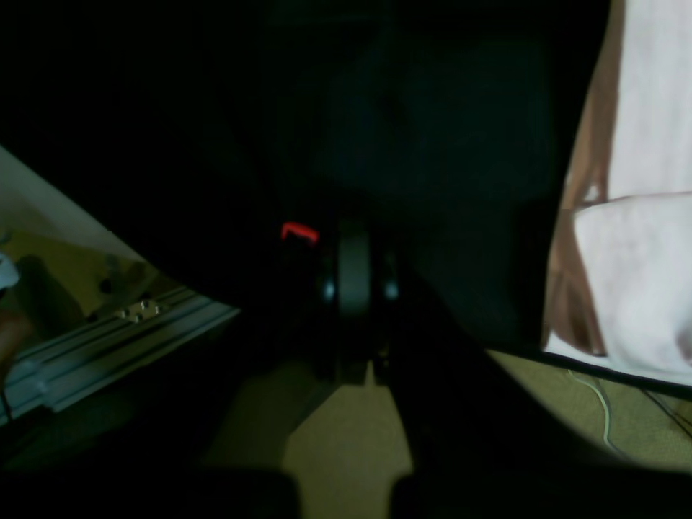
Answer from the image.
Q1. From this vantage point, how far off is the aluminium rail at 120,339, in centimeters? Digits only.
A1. 48.4

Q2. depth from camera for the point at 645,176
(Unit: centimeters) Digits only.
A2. 15.6

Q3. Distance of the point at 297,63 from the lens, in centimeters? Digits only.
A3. 22.2

